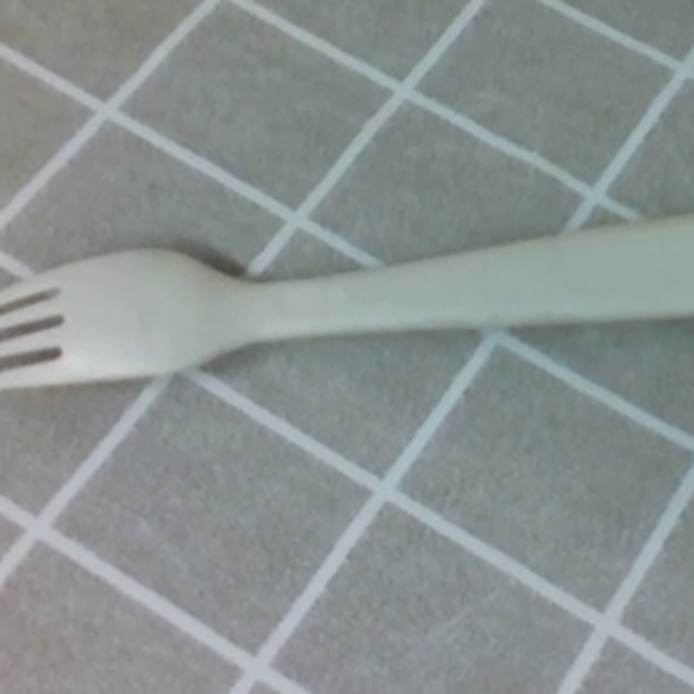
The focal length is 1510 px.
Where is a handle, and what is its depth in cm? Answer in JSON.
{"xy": [692, 265], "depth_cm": 29.7}
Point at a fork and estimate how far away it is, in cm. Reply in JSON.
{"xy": [126, 315], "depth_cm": 27.6}
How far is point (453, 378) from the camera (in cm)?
28.9
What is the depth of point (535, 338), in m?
0.295
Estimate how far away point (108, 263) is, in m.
0.281
